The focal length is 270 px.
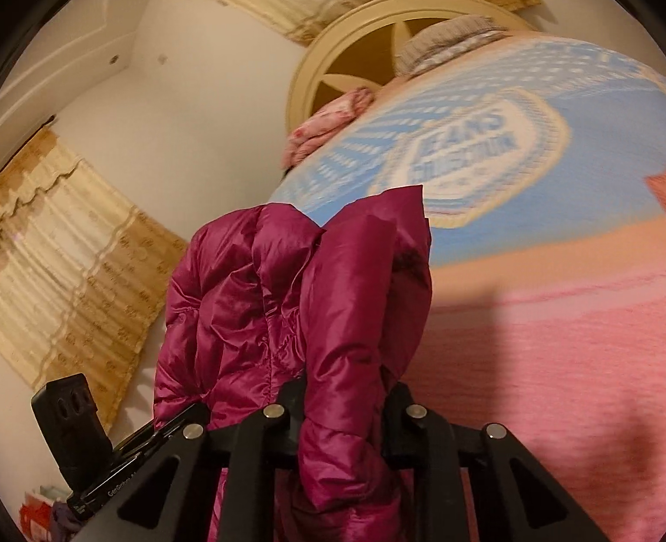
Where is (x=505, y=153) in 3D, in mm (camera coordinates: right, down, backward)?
(199, -141, -243)

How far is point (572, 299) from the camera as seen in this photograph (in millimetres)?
122

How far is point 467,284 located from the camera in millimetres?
195

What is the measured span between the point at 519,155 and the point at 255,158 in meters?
2.09

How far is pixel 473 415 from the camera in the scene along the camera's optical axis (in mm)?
131

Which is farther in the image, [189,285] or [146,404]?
[146,404]

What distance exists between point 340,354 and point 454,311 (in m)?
0.15

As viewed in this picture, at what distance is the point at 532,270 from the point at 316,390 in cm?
17.9

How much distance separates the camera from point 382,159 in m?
0.47

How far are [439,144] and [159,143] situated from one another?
204.0 cm

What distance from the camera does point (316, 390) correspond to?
7.1 centimetres

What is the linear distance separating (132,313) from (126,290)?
137 millimetres

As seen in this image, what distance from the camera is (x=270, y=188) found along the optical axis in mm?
2183

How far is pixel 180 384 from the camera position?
16.5cm

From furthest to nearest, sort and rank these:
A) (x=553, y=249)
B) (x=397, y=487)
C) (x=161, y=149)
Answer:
(x=161, y=149) > (x=553, y=249) > (x=397, y=487)

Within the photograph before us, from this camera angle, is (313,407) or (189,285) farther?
(189,285)

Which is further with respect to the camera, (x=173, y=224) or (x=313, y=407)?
(x=173, y=224)

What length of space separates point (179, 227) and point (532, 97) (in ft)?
6.11

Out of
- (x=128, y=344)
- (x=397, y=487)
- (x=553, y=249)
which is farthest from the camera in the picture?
(x=128, y=344)

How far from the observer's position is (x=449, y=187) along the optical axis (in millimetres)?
285

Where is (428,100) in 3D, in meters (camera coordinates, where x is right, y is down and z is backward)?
(0.234, -0.436, -0.545)

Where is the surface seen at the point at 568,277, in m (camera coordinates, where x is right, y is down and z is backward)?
(0.162, 0.001, -0.131)

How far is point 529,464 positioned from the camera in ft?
0.14
